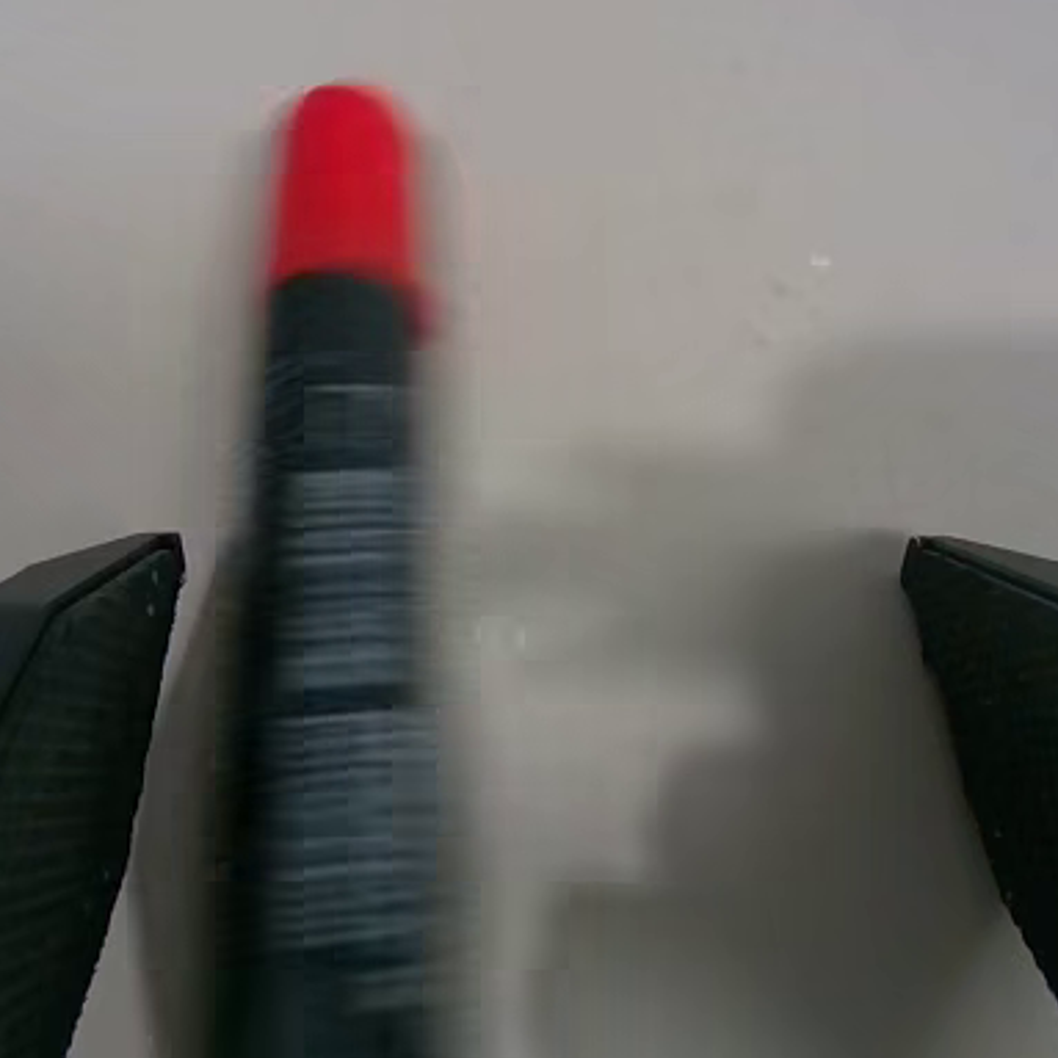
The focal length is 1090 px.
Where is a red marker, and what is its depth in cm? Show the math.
Position in the image: (338, 622)
Edge pixels: (239, 614), (427, 620)
Size in the image = √((427 - 239)² + (620 - 614)²) = 188 px
Real size ≈ 1.6 cm
Depth = focal length · real size / size in the image = 1090 · 1.6 / 188 = 9.3 cm
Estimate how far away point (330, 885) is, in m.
0.079
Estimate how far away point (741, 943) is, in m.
0.089
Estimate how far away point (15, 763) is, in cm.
6.6
